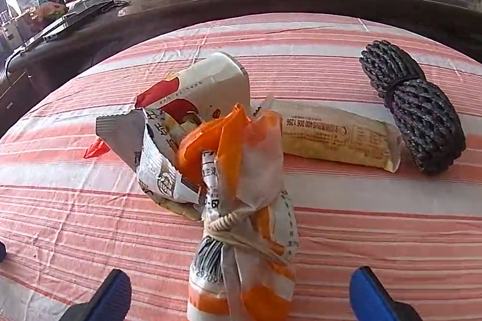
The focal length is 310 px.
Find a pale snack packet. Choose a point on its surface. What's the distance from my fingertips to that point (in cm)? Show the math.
Where the fingertips would meet: pixel (240, 280), depth ≈ 12.9 cm
Pale snack packet: pixel (322, 132), depth ≈ 17.5 cm
Ahead = object depth − fingertip depth = 17.5 − 12.9 = 4.6 cm
Right of the fingertips ≈ 5.0 cm
Down from the fingertips ≈ -7.5 cm
Distance = √(ahead² + right² + down²) = √(4.6² + 5.0² + (-7.5)²) = 10.1 cm
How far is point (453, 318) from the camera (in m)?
0.114
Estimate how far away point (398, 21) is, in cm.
35.3
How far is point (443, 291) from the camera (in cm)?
12.4
